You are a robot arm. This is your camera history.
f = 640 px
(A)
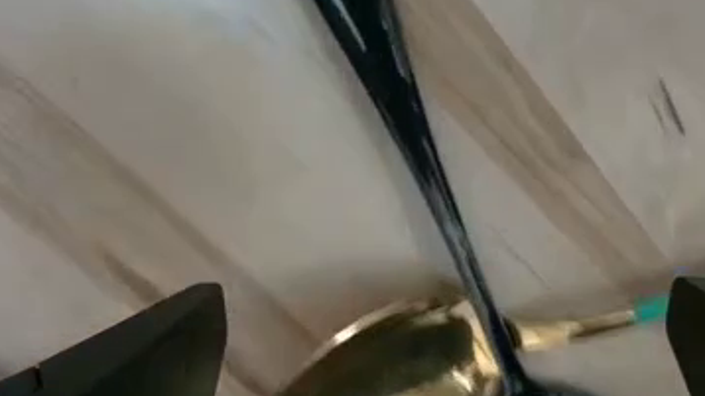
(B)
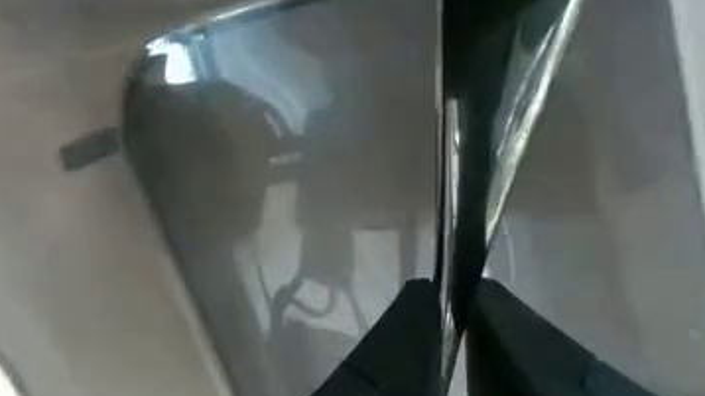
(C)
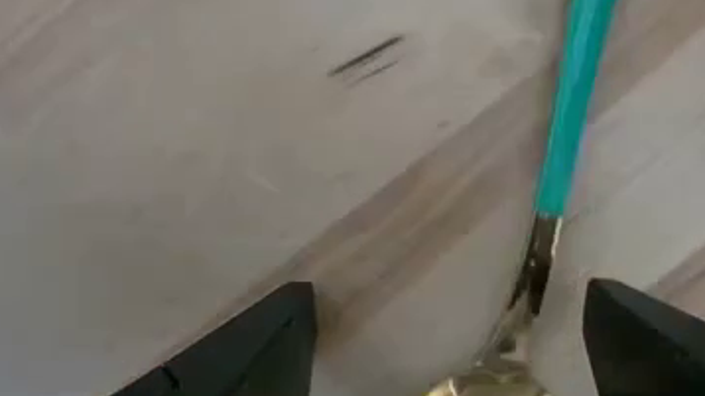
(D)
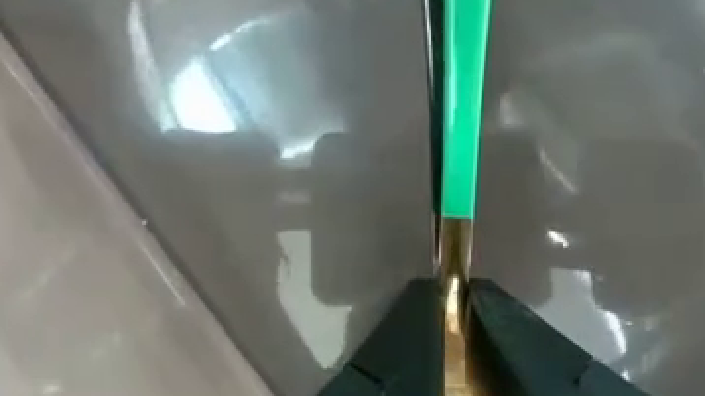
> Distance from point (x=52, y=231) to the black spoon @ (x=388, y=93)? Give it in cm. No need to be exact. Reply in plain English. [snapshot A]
roughly 8cm
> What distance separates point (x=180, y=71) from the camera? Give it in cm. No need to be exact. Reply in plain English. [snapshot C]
That's 11cm.
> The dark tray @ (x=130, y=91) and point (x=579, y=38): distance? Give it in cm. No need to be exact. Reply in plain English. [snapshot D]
About 9cm, straight-line.
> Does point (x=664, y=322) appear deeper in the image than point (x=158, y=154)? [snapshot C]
no
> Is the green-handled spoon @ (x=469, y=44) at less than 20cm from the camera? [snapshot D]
yes
